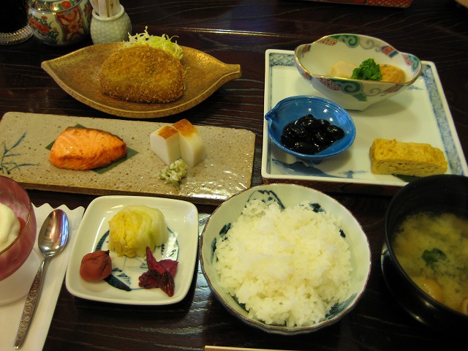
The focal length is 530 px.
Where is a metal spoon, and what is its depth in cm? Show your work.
Pixel: (48, 248)
Opposite edges: (16, 348), (61, 210)
Apparent size = sqrt((61 - 16)^2 + (348 - 210)^2) = 145 px
Real size ≈ 10.8 cm
Depth = focal length * real size / apparent size = 530 * 10.8 / 145 = 39.5 cm
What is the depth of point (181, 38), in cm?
61.8
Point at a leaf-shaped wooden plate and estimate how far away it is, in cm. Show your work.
Pixel: (91, 92)
Opposite edges: (41, 66), (240, 76)
Apparent size = sqrt((240 - 41)^2 + (76 - 66)^2) = 199 px
Real size ≈ 20.1 cm
Depth = focal length * real size / apparent size = 530 * 20.1 / 199 = 53.5 cm
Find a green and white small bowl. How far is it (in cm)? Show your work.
Pixel: (286, 200)
Opposite edges: (201, 235), (369, 266)
Apparent size = sqrt((369 - 201)^2 + (266 - 235)^2) = 171 px
Real size ≈ 12.0 cm
Depth = focal length * real size / apparent size = 530 * 12.0 / 171 = 37.2 cm
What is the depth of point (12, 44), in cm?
60.1
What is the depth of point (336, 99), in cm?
51.6
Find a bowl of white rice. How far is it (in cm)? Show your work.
Pixel: (284, 259)
Opposite edges: (201, 238), (368, 278)
Apparent size = sqrt((368 - 201)^2 + (278 - 238)^2) = 172 px
Real size ≈ 11.7 cm
Depth = focal length * real size / apparent size = 530 * 11.7 / 172 = 36.1 cm
